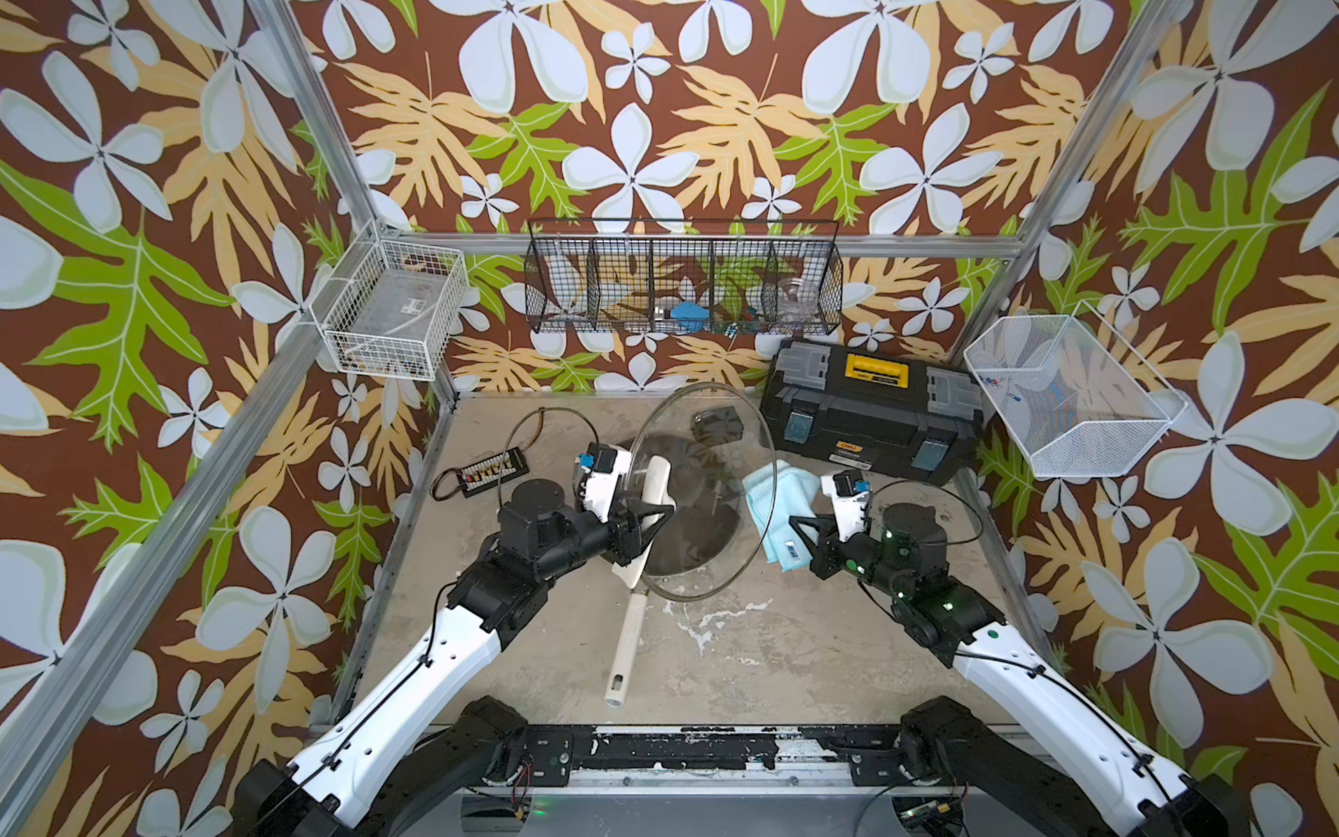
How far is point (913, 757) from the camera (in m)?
0.67
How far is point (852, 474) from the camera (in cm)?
68.2
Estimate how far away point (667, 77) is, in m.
0.76
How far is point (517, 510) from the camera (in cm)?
53.5
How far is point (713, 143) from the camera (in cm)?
82.9
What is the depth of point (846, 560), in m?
0.68
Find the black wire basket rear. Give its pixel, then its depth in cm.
(631, 275), 100.3 cm
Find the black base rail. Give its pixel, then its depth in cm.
(872, 754), 75.5 cm
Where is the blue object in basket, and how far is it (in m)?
(691, 316), 0.964 m
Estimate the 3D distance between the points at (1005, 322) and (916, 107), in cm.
46.7
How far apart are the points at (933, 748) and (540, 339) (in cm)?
101.3
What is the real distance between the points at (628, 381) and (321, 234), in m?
0.65
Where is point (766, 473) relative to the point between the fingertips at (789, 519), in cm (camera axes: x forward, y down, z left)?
1.7, -6.9, 3.2
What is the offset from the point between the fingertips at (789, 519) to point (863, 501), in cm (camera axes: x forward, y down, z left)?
-10.8, -3.8, -7.1
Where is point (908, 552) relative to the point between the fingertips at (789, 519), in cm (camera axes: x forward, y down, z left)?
-18.8, 1.2, -9.2
